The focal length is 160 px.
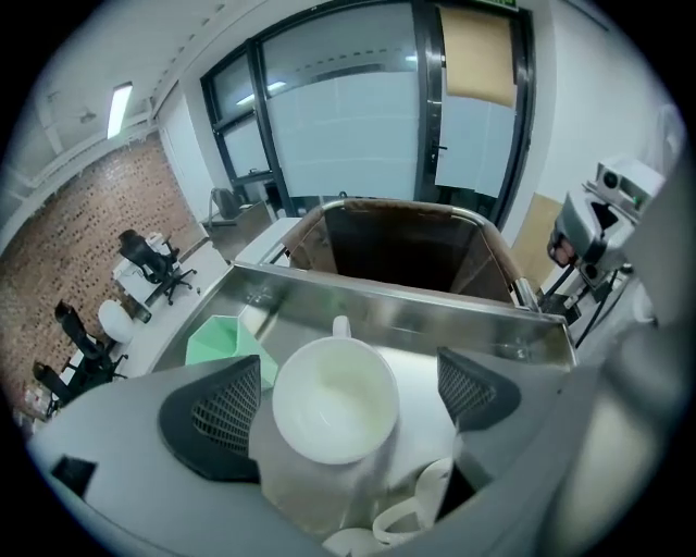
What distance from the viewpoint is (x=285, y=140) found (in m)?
1.45

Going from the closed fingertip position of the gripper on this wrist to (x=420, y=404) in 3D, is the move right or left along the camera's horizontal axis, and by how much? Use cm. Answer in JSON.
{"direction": "right", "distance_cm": 7.3}

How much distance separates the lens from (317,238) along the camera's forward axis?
41.4 centimetres

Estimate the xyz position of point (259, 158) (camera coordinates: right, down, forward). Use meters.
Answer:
(-1.132, -1.446, 1.634)

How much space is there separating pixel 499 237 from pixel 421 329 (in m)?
0.25

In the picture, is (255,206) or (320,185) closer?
(255,206)

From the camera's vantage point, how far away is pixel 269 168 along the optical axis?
65.82 inches

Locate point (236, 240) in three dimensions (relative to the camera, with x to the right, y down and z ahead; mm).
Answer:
(-1229, -363, 1548)

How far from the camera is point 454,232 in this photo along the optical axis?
366 mm

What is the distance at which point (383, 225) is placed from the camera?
1.412 feet

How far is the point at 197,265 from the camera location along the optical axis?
2.00m

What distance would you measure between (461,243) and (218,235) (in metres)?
2.23

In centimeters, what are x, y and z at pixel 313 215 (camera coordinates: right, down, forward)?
(-9.0, -14.3, 38.3)

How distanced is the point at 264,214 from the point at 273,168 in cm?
58.2

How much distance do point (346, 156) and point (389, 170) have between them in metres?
0.46

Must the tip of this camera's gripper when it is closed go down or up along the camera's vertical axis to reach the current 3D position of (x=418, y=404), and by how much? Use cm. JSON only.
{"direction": "down", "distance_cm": 9.8}

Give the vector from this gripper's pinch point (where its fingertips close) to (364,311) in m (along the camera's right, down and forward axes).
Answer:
(0.009, -0.008, 0.087)

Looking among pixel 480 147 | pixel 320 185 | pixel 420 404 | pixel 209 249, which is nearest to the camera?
pixel 420 404

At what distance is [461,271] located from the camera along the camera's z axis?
37.7 cm

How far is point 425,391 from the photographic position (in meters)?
0.16

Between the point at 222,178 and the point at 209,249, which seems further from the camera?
the point at 209,249

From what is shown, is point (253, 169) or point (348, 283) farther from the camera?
point (253, 169)

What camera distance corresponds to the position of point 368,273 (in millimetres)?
564

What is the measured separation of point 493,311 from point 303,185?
212.8 cm

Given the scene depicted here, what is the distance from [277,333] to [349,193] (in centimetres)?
177.5

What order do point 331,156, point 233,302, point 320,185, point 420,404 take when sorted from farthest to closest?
point 320,185
point 331,156
point 233,302
point 420,404

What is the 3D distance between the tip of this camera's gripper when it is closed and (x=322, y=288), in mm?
97
